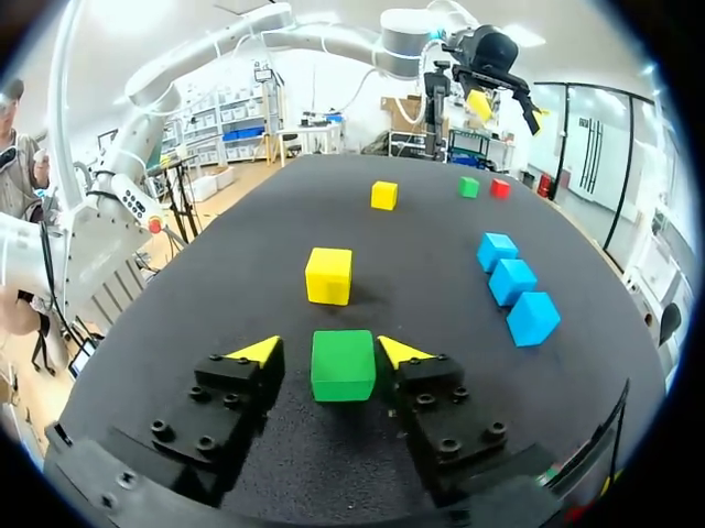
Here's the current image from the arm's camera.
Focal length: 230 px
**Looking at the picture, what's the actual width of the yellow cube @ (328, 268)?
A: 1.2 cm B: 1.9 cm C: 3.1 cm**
C: 3.1 cm

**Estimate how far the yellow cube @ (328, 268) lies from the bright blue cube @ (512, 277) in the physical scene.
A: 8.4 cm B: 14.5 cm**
B: 14.5 cm

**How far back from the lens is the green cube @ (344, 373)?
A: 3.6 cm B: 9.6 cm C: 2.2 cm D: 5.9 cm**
B: 9.6 cm

